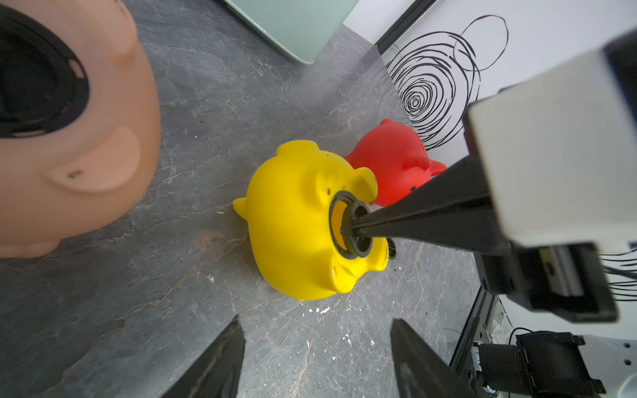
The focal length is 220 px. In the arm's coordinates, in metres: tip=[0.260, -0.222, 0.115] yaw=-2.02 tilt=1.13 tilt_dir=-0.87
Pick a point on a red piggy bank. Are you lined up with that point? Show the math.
Red piggy bank: at (390, 151)
Going straight down, the gripper lands at: (221, 329)
Offset right in the picture: about 0.151 m
Offset up in the picture: about 0.191 m
Picture right, in the arm's axes = (cos(yaw), sin(yaw)) = (cos(-2.02), sin(-2.02)) = (-0.434, -0.901)
Picture up, in the arm's axes = (-sin(yaw), cos(yaw)) = (0.901, -0.434)
Move = offset right * picture right + offset up * picture up = 0.151 * (-0.434, -0.901) + 0.191 * (0.901, -0.434) = (0.107, -0.219) m
Target = tip + move = (0.260, -0.222) + (0.107, -0.219) = (0.367, -0.441) m
Length of the move = sqrt(0.107^2 + (-0.219)^2) = 0.244 m
Lined up (within 0.02 m)? 0.244 >= 0.02, so no
